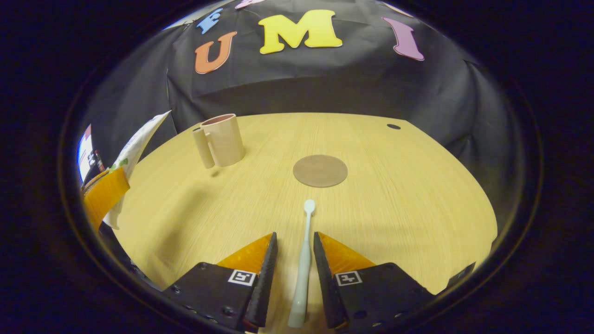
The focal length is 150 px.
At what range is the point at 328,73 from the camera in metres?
0.468

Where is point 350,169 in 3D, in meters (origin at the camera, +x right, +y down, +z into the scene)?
(0.095, -0.003, 0.264)

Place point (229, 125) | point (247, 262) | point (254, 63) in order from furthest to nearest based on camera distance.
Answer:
point (254, 63), point (229, 125), point (247, 262)

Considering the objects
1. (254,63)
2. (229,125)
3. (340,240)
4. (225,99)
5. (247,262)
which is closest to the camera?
(247,262)

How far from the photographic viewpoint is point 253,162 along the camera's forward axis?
0.301m

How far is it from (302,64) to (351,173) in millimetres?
551

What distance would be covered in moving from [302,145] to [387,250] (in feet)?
0.989

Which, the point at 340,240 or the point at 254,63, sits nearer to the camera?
the point at 340,240

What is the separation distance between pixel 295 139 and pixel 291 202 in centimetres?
23.4

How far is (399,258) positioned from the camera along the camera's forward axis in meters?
0.114

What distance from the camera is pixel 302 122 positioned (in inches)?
20.27

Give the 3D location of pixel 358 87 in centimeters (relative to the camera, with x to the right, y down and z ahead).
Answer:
(24.4, -38.9, 48.9)

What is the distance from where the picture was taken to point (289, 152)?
1.078 feet

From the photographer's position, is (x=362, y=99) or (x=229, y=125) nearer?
(x=229, y=125)

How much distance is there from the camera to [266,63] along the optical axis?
487 mm

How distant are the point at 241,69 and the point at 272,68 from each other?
16.7cm

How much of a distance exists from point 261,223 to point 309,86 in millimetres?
606

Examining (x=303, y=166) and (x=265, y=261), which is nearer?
(x=265, y=261)

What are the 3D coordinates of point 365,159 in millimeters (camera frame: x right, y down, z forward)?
(140, -27, 291)

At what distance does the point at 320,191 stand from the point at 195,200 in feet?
0.712

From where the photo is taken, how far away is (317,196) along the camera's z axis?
0.213 metres

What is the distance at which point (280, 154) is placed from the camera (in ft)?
1.057

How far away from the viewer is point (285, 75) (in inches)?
20.27
